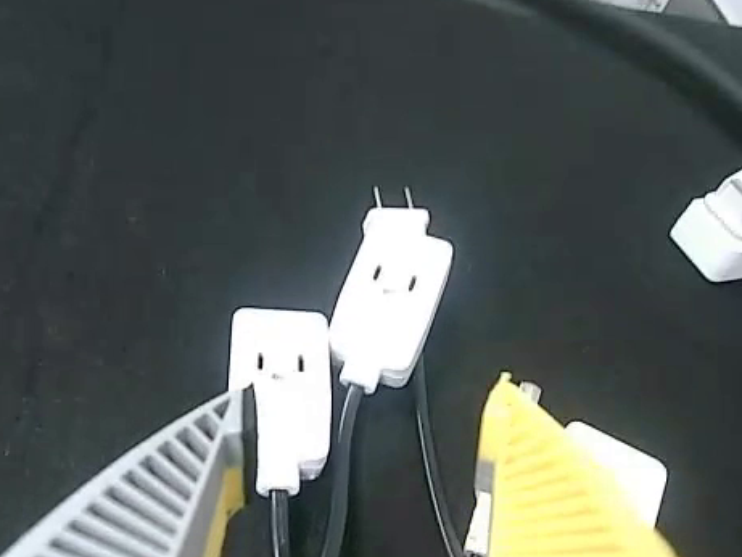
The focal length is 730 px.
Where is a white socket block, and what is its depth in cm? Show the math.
Pixel: (279, 383)
Edges: (279, 309), (279, 490)
Apparent size = 490 − 309 = 181 px
True size ≈ 5.5 cm
Depth = focal length × true size ÷ apparent size = 730 × 5.5 ÷ 181 = 22.2 cm
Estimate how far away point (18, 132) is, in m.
0.289
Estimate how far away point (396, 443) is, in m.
0.223
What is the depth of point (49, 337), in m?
0.233
